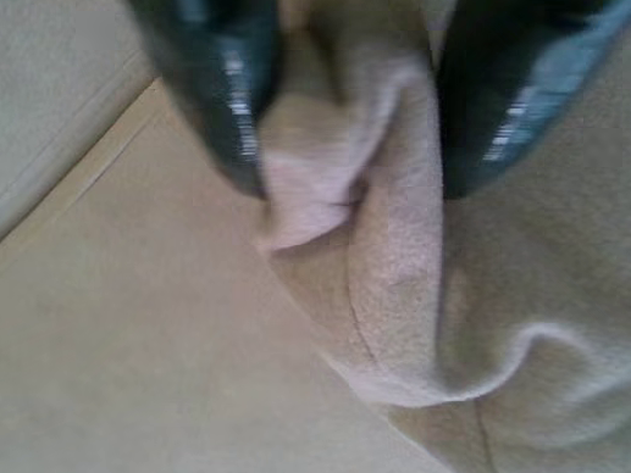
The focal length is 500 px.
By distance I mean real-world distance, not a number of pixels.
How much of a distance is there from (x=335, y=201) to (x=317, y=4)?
30 mm

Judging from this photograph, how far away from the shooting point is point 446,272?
0.328 feet

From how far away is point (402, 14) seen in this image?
0.07 meters

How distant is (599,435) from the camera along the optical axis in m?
0.11

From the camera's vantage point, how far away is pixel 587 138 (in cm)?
9.2

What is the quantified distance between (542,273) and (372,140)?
50 millimetres

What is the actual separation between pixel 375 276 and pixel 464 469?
60 millimetres

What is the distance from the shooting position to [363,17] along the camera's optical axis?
69 mm

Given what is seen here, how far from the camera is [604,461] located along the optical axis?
4.33 inches

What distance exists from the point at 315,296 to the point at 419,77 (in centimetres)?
4.4

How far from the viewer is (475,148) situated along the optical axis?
0.239ft

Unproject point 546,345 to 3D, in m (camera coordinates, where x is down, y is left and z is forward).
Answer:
(0.022, -0.047, 0.101)

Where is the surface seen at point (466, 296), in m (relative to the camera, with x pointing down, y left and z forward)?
(0.012, -0.030, 0.099)

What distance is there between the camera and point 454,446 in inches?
4.50

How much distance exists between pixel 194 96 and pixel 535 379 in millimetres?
88

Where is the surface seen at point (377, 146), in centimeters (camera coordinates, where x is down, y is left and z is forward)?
(-1.3, -0.9, 7.0)

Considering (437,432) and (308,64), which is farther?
(437,432)

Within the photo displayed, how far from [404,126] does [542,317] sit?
0.05m

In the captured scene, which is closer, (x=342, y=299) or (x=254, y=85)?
(x=254, y=85)

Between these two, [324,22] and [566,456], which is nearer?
[324,22]

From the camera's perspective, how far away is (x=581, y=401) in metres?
0.10
